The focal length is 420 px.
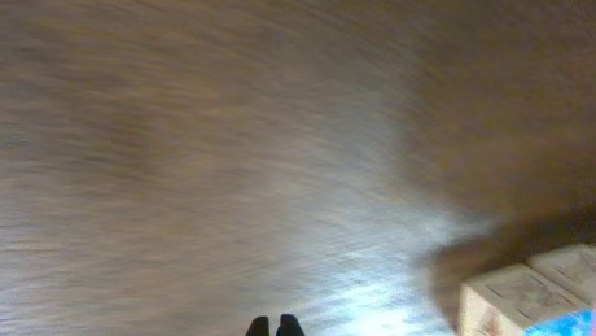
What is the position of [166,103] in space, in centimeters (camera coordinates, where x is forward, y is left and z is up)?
(11.1, 3.5, 1.7)

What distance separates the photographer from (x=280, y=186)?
5.09 inches

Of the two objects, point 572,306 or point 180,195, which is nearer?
point 180,195

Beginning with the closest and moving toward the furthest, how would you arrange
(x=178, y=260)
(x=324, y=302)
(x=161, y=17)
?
(x=161, y=17) → (x=178, y=260) → (x=324, y=302)

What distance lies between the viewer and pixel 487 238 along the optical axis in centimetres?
16.4

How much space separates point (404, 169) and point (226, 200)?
0.060m

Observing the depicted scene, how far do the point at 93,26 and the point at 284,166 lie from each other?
6.3 cm

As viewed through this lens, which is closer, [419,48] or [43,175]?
[43,175]

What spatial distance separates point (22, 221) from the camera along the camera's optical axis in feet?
0.354

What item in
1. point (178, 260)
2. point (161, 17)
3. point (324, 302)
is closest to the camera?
point (161, 17)

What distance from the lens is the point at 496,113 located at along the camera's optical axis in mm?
147

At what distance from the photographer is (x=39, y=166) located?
0.106 metres

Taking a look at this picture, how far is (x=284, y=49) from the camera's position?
118mm

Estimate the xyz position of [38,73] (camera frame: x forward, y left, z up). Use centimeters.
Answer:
(10.0, 6.3, 2.3)

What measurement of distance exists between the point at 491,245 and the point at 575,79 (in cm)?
6.7

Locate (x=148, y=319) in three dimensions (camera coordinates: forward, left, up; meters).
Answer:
(0.128, 0.047, -0.048)

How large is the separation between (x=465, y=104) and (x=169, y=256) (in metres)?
0.107

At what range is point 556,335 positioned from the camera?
0.146 meters

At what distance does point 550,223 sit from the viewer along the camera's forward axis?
6.79 inches

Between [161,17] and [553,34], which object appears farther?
[553,34]

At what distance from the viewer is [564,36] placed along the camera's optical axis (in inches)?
5.78

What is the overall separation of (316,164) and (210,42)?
47mm

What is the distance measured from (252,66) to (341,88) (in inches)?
1.09
